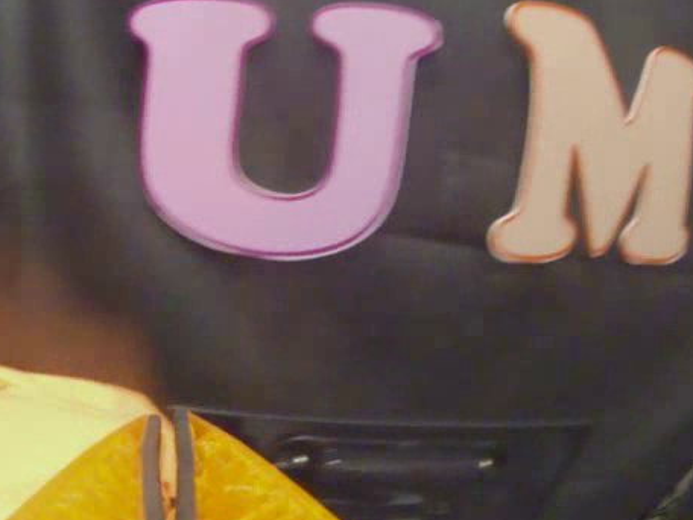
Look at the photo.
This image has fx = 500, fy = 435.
- how far away is the spot at pixel x=105, y=143 from the camera in this shot
Tell me briefly.
- Around 487 mm.
- does the spot at pixel x=295, y=117 sit further than 400 mm away from the lens
True or false?
- true
- How much distance separates the camera from the spot at pixel x=365, y=81? Tell me briefly.
- About 479 mm.
